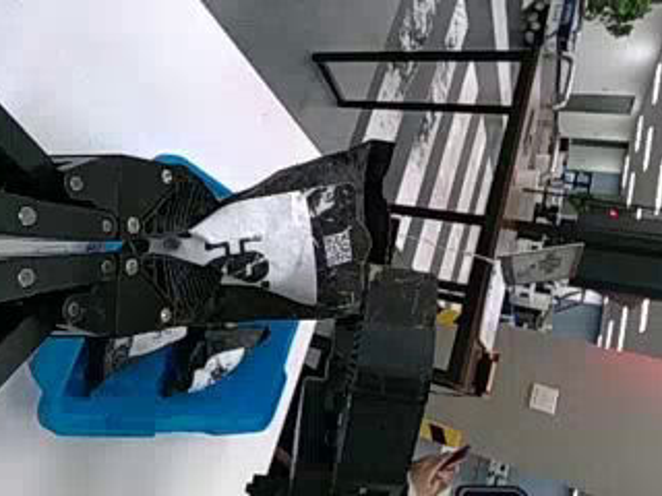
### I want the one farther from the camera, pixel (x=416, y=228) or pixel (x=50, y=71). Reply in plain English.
Pixel (x=416, y=228) is the more distant one.

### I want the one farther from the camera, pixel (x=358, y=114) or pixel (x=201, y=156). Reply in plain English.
Pixel (x=358, y=114) is the more distant one.

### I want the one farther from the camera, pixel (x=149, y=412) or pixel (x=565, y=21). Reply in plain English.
Pixel (x=565, y=21) is the more distant one.

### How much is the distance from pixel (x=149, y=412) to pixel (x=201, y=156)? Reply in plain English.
The distance is about 27.6 cm.

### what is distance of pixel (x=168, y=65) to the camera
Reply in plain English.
Depth: 46.1 cm.

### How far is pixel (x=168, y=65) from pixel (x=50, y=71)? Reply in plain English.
Roughly 11.8 cm.

